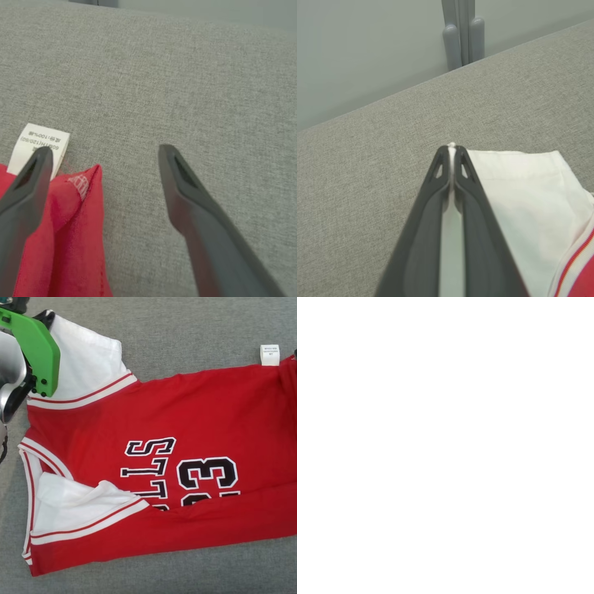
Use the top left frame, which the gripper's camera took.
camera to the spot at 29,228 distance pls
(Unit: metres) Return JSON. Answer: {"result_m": 0.077}
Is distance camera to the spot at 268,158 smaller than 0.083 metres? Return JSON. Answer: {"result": false}
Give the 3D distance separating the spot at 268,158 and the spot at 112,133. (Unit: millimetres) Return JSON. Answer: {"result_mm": 94}
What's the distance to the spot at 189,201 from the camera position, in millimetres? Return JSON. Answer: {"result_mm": 87}
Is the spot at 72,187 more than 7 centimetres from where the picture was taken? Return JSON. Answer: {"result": true}
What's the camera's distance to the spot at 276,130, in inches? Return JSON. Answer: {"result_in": 7.4}
